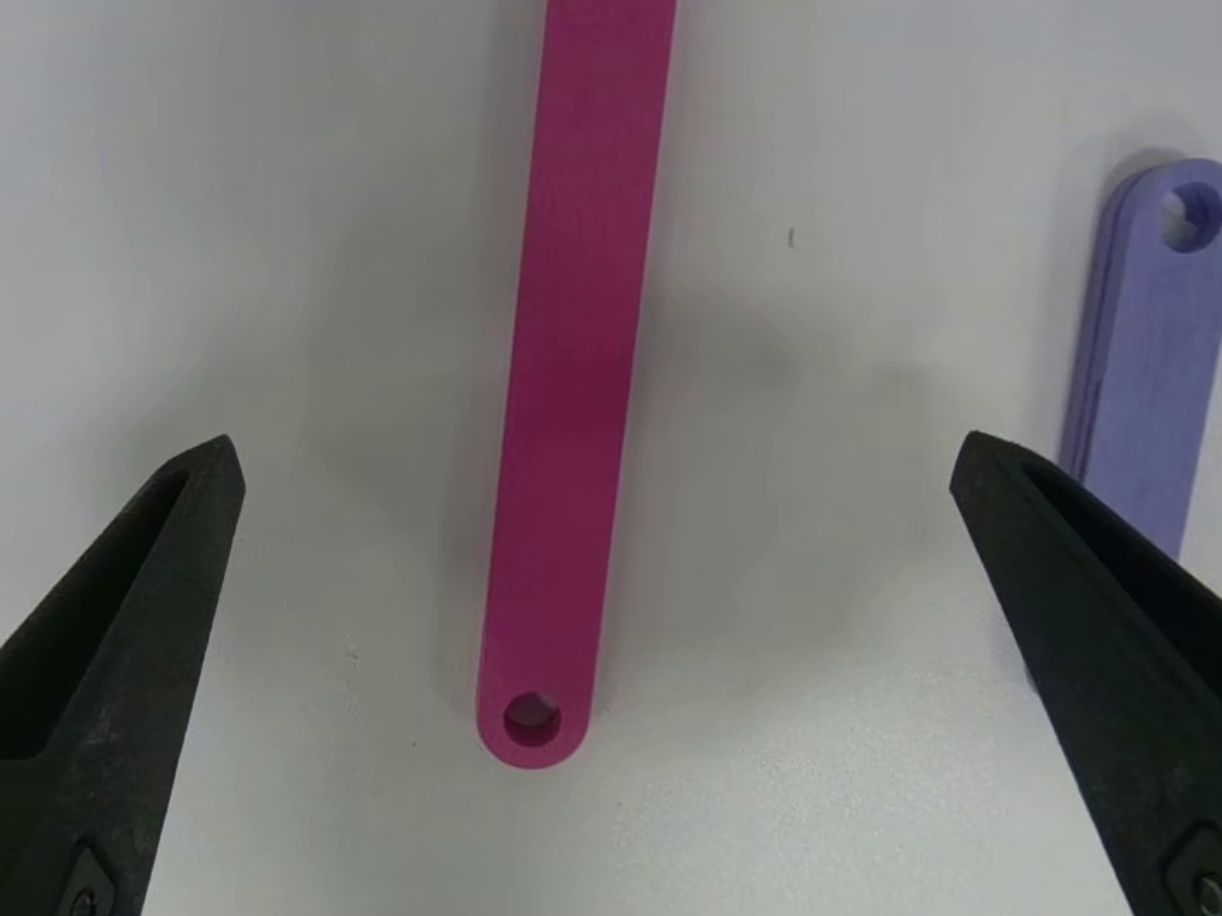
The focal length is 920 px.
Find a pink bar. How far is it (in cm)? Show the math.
Pixel: (604, 68)
Edges: (511, 374), (629, 387)
Size in the image = √((629 - 511)² + (387 - 374)²) = 119 px
Real size ≈ 1.7 cm
Distance from the camera = focal length × real size / size in the image = 920 × 1.7 / 119 = 13.1 cm
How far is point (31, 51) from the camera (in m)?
0.13
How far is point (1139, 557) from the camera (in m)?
0.09
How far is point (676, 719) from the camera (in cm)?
15.3
